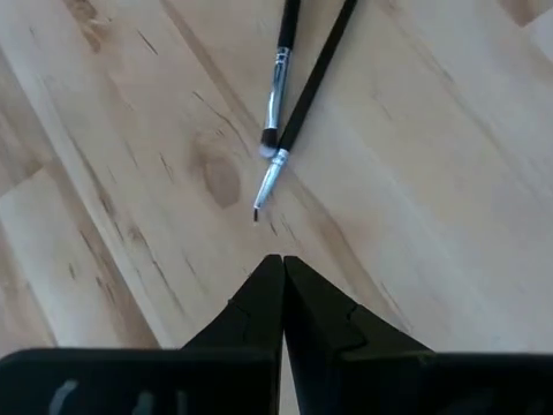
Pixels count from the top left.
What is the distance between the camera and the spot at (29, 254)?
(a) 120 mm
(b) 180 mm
b
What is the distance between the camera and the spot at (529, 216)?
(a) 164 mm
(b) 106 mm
a
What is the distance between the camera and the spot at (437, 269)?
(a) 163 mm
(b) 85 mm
a
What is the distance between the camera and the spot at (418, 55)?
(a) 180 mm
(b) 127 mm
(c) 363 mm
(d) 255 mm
a
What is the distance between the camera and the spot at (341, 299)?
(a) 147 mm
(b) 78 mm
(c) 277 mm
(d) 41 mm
b
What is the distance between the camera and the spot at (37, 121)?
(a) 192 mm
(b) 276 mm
a
